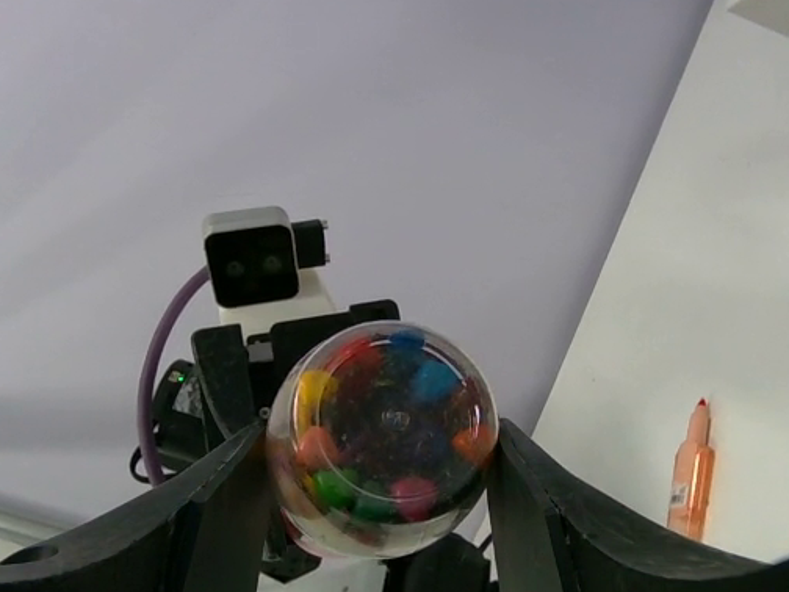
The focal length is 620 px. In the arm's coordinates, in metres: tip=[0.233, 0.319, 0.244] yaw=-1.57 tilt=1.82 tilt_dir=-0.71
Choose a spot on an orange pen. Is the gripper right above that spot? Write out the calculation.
Orange pen: at (692, 472)
Going straight down, the gripper lands: right of the image
Gap right in the image ≈ -0.010 m
Gap up in the image ≈ 0.223 m
Image right, in the arm's axes = (cos(yaw), sin(yaw)) = (cos(-1.57), sin(-1.57)) = (0.001, -1.000)
Image up, in the arm's axes = (-sin(yaw), cos(yaw)) = (1.000, 0.001)
Move = gap right · image right + gap up · image up = -0.010 · (0.001, -1.000) + 0.223 · (1.000, 0.001) = (0.223, 0.010) m
New position = tip + move = (0.233, 0.319) + (0.223, 0.010) = (0.456, 0.329) m
Distance to move = √(0.223² + 0.010²) = 0.223 m
Lined up (within 0.02 m)? 0.223 ≥ 0.02, so no
